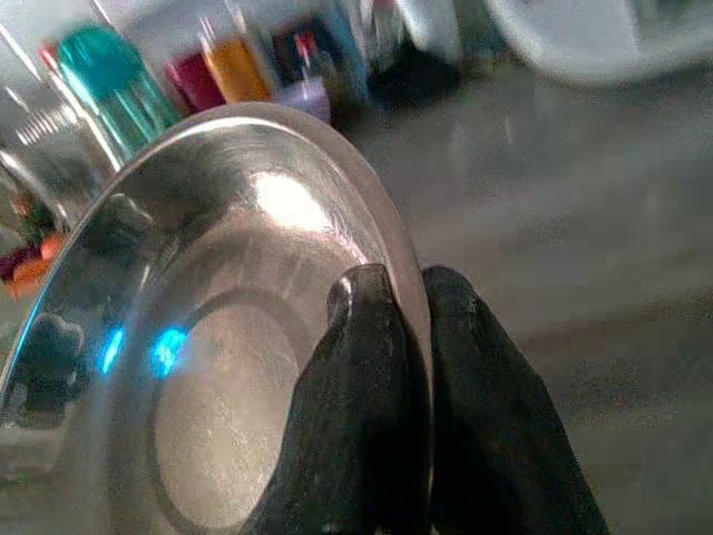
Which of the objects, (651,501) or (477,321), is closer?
(477,321)

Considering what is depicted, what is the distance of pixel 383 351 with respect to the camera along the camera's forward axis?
0.067 meters

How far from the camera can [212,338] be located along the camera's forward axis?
0.508ft

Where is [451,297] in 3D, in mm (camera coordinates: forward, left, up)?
(77, -16, -6)

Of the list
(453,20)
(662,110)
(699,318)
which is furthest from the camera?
(453,20)

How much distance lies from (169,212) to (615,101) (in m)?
0.271

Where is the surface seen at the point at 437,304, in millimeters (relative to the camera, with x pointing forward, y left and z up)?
(76, -14, -7)

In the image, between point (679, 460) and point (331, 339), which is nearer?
point (331, 339)

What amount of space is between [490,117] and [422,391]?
327mm

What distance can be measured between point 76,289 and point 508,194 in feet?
0.696

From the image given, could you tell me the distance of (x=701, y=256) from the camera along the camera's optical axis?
0.159m

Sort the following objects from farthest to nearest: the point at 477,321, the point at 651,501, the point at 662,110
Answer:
the point at 662,110 > the point at 651,501 > the point at 477,321

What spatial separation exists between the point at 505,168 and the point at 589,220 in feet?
0.270

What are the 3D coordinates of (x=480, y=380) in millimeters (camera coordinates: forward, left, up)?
(63, -17, -17)

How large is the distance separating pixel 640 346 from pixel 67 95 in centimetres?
45.9

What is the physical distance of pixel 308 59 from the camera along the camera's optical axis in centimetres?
52.2

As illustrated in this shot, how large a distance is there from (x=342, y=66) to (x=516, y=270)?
415mm

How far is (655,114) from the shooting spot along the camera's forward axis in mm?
249

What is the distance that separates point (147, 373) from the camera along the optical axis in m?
0.166

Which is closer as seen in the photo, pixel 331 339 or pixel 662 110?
pixel 331 339

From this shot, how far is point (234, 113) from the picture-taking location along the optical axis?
130 millimetres

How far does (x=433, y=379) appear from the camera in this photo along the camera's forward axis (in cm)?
6.7

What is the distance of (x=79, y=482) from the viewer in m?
0.157
